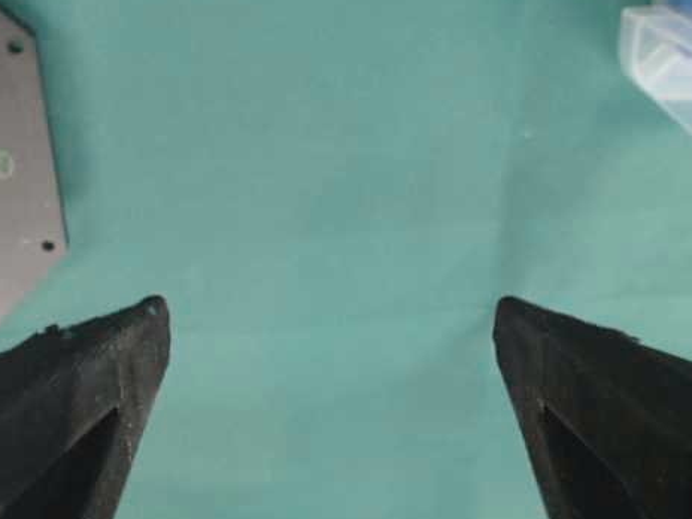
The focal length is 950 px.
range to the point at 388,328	441 mm
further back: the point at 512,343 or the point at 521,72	The point at 521,72
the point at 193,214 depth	399 mm
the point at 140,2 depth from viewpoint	356 mm
